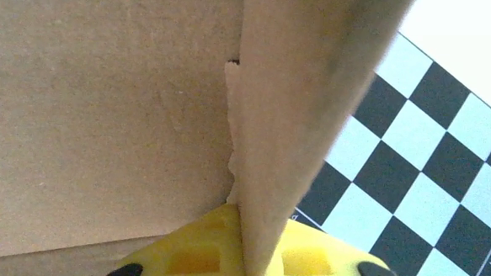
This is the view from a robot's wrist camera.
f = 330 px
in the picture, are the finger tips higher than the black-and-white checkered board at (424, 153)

nope

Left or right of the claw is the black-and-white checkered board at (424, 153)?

right

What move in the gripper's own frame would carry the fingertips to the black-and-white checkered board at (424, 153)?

13.7 cm right, 7.3 cm down and 14.2 cm forward

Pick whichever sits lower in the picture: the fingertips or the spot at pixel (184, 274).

the spot at pixel (184, 274)

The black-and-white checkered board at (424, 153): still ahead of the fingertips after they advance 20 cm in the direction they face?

nope

